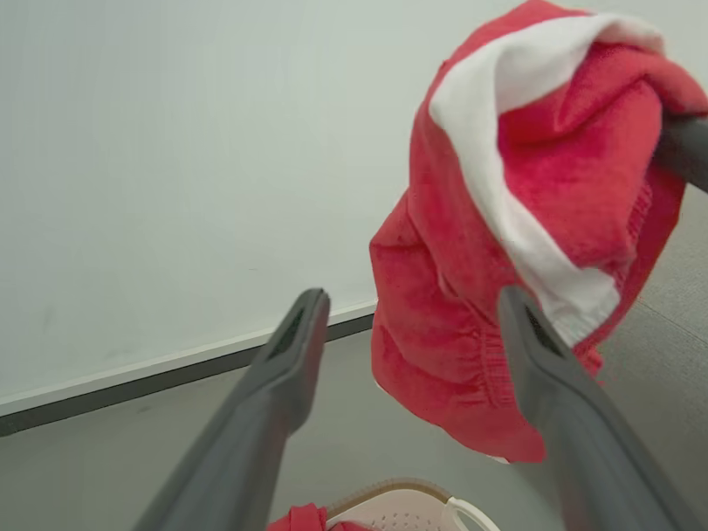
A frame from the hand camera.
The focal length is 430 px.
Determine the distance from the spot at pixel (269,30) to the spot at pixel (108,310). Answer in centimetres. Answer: Looks like 47.0 centimetres.
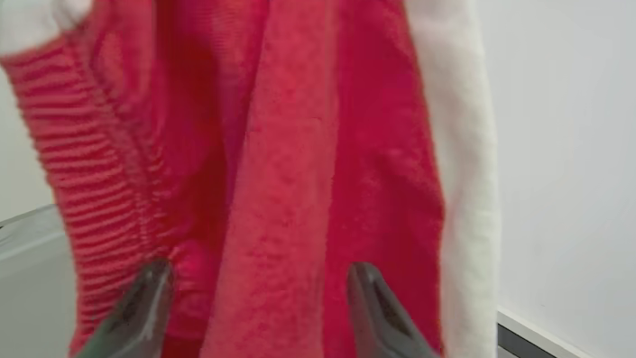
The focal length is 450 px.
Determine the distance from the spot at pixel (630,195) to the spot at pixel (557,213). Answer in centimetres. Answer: Looks like 8.8 centimetres.
